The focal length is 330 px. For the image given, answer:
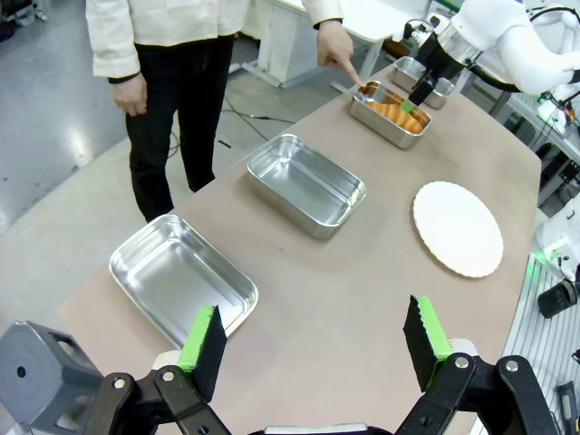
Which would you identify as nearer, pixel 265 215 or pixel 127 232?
pixel 265 215

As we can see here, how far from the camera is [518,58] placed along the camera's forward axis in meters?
0.411

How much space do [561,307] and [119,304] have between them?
1014mm

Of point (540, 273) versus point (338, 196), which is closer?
point (338, 196)

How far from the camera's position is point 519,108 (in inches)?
50.17

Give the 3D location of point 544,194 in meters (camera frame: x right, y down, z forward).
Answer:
(1.598, -0.176, 1.626)

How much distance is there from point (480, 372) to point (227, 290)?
0.391m

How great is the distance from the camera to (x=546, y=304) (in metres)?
0.701

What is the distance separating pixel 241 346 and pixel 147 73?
707 millimetres

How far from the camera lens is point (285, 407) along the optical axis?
15.04 inches

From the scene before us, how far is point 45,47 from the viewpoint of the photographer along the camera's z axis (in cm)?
214.4

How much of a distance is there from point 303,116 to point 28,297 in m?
1.912

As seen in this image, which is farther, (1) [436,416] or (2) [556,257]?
(2) [556,257]

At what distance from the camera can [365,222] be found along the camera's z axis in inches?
22.55

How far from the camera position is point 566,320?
715mm

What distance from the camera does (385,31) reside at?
3.708ft

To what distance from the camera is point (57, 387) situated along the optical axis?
62.3cm

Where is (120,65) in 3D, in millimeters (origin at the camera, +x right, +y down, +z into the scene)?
(-361, -333, 580)

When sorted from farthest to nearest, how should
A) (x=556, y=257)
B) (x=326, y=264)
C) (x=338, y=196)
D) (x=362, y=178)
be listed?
(x=556, y=257), (x=362, y=178), (x=338, y=196), (x=326, y=264)

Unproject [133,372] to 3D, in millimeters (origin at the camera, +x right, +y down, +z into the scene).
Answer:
(-203, 195, 365)

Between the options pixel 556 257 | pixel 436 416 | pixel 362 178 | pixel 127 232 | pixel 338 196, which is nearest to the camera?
pixel 436 416

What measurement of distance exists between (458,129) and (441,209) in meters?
0.352

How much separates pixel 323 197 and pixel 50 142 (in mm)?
1899
